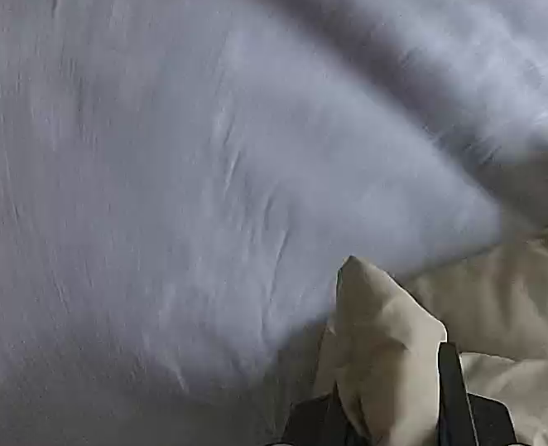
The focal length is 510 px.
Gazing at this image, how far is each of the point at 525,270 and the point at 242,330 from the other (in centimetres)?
9.7

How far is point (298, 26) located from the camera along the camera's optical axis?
0.688 feet

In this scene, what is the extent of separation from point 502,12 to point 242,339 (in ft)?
0.843

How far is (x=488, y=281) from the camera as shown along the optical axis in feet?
0.518

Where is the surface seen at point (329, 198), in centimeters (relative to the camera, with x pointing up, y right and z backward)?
(0.8, 1.9, -17.6)

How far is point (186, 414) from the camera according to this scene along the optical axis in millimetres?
134

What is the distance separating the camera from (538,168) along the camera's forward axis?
0.225 metres

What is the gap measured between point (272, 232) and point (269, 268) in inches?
0.46

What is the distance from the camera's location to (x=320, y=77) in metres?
0.201

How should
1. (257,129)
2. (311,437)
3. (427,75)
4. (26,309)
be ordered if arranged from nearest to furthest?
(311,437)
(26,309)
(257,129)
(427,75)

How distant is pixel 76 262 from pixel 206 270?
0.129 ft

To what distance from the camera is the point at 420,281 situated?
0.167m

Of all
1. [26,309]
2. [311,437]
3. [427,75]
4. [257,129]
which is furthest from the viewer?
[427,75]

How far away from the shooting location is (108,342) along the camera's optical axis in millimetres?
134

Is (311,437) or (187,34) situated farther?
(187,34)

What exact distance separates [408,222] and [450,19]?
0.126 m

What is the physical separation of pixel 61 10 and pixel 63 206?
8.2cm

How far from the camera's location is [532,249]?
0.540 feet

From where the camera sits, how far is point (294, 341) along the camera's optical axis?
15.2 cm

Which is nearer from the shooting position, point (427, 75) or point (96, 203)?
point (96, 203)

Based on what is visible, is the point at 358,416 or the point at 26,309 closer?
the point at 358,416

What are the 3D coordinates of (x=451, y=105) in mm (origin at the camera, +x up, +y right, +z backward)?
(55, 80, -220)

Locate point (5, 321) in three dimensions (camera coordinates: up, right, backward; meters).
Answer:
(-0.026, -0.077, -0.127)
